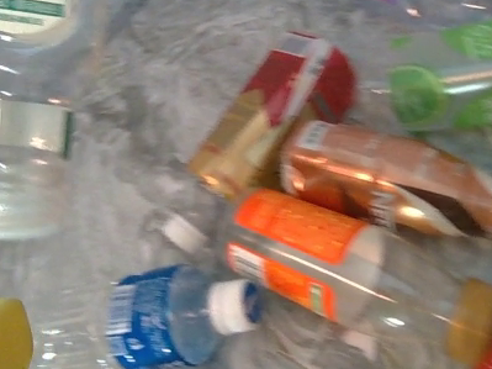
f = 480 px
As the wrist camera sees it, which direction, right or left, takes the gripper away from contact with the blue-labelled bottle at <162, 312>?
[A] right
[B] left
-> [A]
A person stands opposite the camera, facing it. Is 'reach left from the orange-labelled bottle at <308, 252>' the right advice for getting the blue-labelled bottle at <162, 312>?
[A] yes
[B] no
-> [B]
